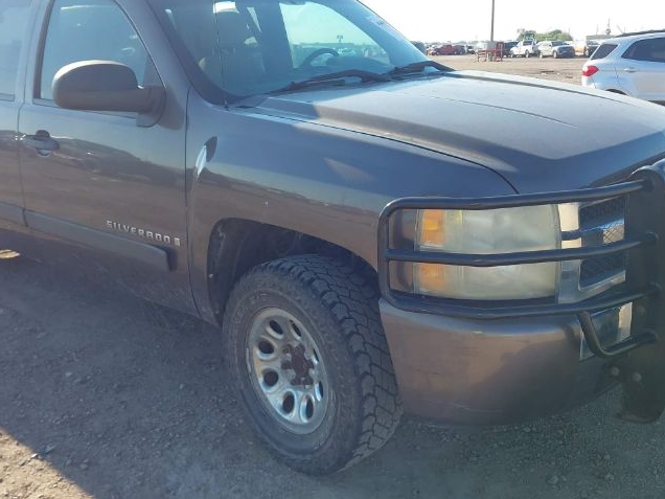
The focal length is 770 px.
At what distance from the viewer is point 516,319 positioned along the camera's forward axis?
234 cm

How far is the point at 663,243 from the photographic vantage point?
7.76 feet

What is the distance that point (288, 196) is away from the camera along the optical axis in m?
2.71

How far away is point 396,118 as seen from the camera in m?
2.74

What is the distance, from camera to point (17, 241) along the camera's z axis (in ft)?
14.2

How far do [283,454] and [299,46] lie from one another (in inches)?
76.3

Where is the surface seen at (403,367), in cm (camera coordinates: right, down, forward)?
(23, 39, 250)

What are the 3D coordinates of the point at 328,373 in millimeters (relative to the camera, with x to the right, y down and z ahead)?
(-13, 435, 2677)

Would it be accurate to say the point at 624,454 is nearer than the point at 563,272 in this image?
No

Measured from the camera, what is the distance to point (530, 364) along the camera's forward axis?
7.73 ft

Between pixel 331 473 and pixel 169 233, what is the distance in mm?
1198

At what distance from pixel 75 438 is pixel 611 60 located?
11.6m

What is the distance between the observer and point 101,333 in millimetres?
4320

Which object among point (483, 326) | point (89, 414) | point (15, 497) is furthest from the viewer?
point (89, 414)

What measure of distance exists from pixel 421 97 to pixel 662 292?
1.23 meters

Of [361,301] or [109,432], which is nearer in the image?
[361,301]

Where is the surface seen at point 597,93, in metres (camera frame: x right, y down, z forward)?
(1.19, -0.70, 3.47)

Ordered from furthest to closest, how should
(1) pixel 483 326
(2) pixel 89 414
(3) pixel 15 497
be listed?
(2) pixel 89 414
(3) pixel 15 497
(1) pixel 483 326

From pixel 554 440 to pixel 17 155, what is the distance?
2.93 meters

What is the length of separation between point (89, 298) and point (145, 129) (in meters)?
1.95

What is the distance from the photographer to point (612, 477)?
113 inches

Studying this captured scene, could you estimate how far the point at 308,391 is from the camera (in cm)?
294

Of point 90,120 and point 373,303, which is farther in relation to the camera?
point 90,120
